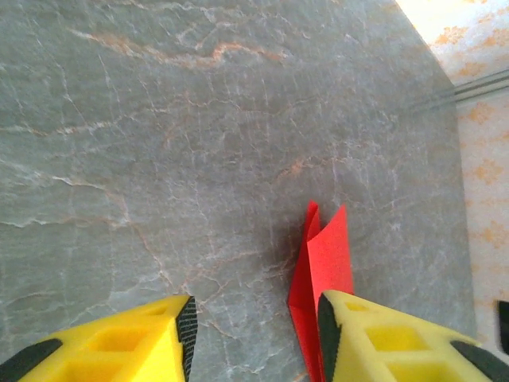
Query: In the direction the fingers point, how far is the red paper at [322, 268] ahead of the jaws?
Options: 13 centimeters | 9 centimeters
Result: 13 centimeters
Query: What lateral offset separates the red paper at [322, 268] from the gripper's fingertips?
Options: 6 centimeters to the right | 6 centimeters to the left
Result: 6 centimeters to the right
